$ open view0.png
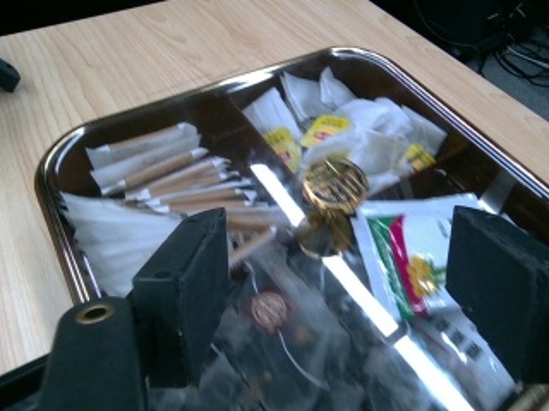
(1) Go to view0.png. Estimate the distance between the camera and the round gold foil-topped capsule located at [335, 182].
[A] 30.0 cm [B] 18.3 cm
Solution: B
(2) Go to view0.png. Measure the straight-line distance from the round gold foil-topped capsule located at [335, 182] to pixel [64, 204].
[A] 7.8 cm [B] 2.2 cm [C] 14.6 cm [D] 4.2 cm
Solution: C
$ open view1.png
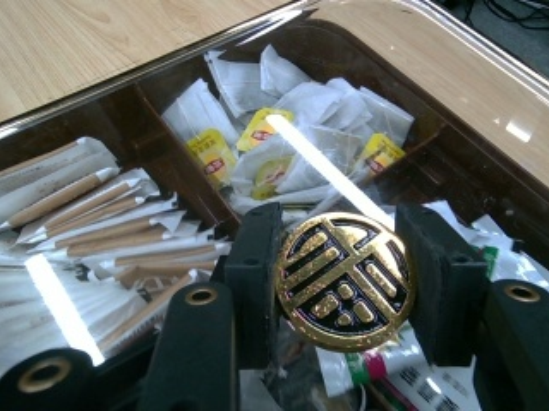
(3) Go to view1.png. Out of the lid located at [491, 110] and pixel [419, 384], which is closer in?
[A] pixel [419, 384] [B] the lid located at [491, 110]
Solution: A
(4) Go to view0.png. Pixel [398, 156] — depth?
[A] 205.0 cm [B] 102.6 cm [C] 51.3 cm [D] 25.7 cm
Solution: D
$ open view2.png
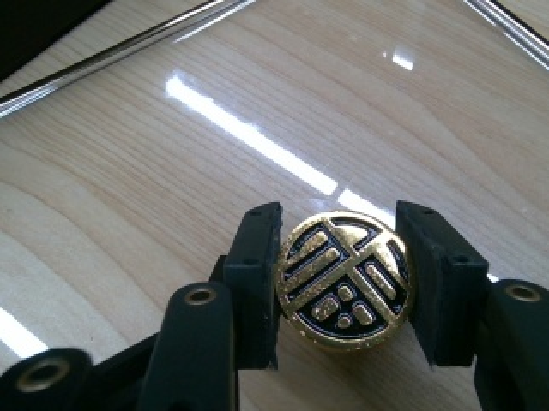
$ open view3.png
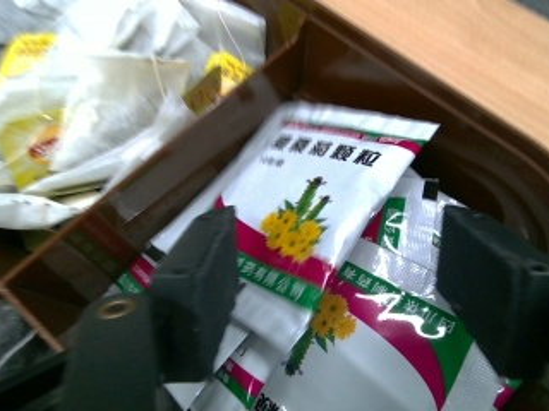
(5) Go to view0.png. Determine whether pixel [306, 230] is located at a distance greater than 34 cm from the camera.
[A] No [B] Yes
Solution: A
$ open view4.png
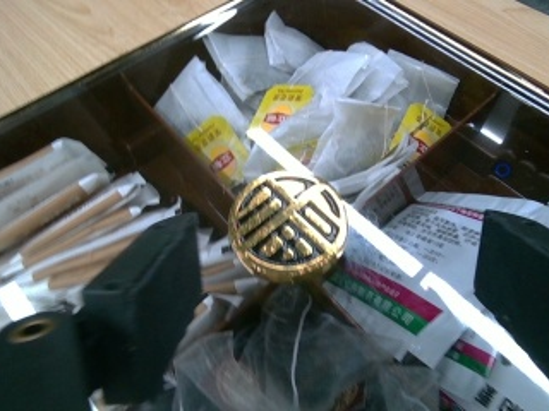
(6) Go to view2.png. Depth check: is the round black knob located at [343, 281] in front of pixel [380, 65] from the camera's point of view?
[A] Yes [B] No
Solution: A
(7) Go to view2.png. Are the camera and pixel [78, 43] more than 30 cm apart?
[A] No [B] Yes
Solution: A
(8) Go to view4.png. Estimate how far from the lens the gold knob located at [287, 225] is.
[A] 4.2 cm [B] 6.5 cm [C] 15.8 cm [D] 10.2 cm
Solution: D
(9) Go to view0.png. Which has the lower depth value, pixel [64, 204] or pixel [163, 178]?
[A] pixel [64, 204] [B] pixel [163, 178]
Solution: A
